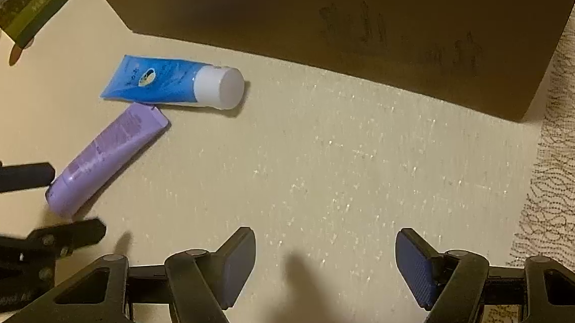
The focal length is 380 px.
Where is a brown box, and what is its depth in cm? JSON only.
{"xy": [327, 9], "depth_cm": 18.9}
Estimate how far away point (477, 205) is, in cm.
18.8
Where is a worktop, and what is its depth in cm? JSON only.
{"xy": [352, 160], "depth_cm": 21.5}
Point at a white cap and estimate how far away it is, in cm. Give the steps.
Pixel: (219, 88)
Opposite edges: (217, 108), (221, 67)
Size in pixels = √((221 − 217)² + (108 − 67)²) = 41 px
Physical size ≈ 2.6 cm
Depth = focal length × physical size / size in pixels = 380 × 2.6 / 41 = 24.1 cm
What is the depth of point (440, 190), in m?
0.20
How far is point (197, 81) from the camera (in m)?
0.23
